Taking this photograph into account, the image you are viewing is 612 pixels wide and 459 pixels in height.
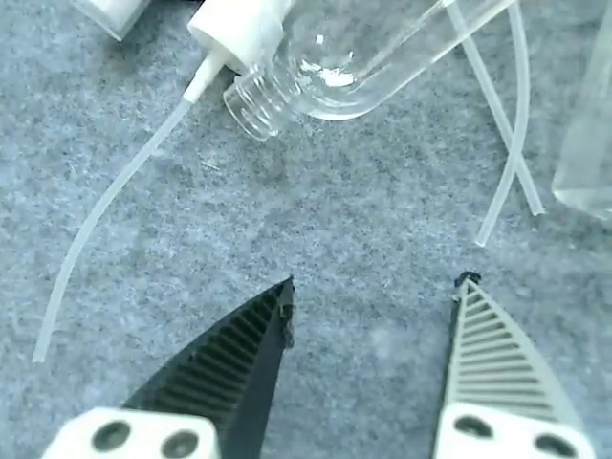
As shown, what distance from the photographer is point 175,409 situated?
82mm

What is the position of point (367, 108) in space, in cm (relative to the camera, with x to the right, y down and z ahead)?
(1.9, -3.7, 13.4)

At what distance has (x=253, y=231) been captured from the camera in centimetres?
13.8

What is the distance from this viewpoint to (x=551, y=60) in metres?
0.13

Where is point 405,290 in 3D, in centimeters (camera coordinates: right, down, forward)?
(3.0, 1.9, 13.1)

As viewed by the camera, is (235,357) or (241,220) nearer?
(235,357)

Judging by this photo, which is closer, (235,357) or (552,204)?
(235,357)

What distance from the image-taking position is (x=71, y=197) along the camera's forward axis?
0.15 meters

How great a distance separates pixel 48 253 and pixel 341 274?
101 mm

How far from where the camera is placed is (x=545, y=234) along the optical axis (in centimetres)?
12.5

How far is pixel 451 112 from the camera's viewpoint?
13.0 cm

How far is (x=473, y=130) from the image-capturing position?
0.13m

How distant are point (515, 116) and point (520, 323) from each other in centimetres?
6.1

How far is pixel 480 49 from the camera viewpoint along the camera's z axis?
12.9 cm

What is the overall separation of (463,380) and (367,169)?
2.65 inches

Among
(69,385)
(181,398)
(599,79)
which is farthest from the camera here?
(69,385)

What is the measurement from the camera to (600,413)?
122 mm

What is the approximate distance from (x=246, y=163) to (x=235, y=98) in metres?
0.02

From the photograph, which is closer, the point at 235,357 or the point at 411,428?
the point at 235,357

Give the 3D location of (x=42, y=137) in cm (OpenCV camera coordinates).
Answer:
(-9.2, -3.2, 15.1)

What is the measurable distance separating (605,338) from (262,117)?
12.0 centimetres

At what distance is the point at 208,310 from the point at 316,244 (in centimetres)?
4.1

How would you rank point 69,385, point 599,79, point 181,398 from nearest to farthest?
point 181,398 < point 599,79 < point 69,385
